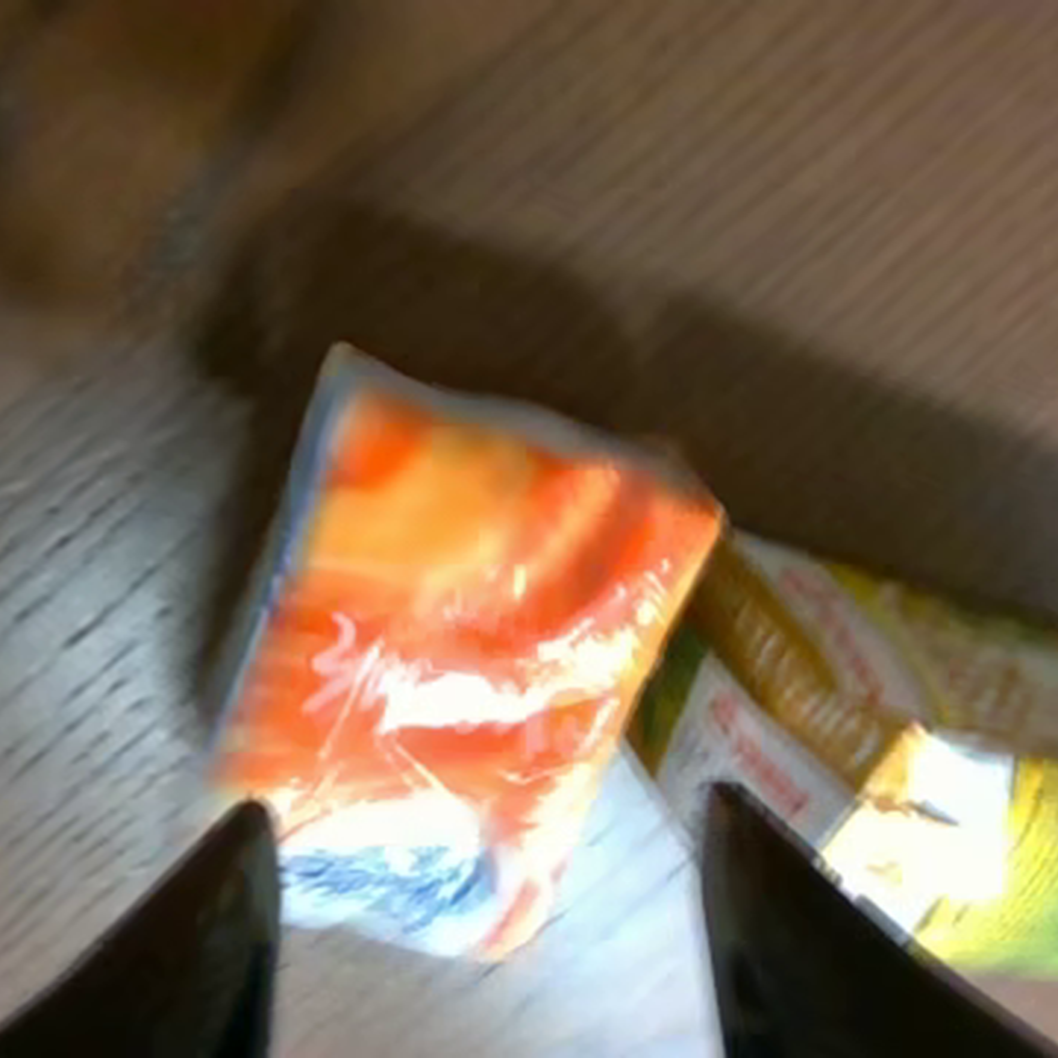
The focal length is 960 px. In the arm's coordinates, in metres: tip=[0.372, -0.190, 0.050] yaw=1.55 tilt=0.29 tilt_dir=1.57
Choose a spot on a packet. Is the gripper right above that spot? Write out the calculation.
Packet: pixel (489, 542)
Going straight down, the gripper lands at: (415, 741)
Gap right in the picture: about 0.009 m
Gap up in the picture: about 0.025 m
Picture right, in the arm's axes = (cos(yaw), sin(yaw)) = (cos(1.55), sin(1.55)) = (0.021, 1.000)
Picture up, in the arm's axes = (-sin(yaw), cos(yaw)) = (-1.000, 0.021)
Move = gap right * picture right + gap up * picture up = 0.009 * (0.021, 1.000) + 0.025 * (-1.000, 0.021) = (-0.025, 0.010) m
Goal = tip + move = (0.372, -0.190) + (-0.025, 0.010) = (0.347, -0.180) m
Distance to move = sqrt((-0.025)^2 + 0.010^2) = 0.027 m
Lined up (within 0.02 m)? 0.027 >= 0.02, so no
